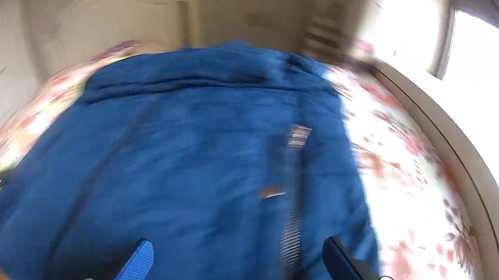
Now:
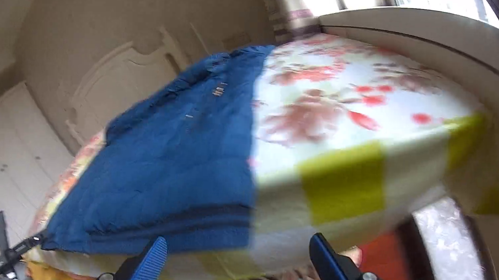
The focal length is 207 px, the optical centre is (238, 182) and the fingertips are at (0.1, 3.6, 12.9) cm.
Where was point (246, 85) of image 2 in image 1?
[342, 155]
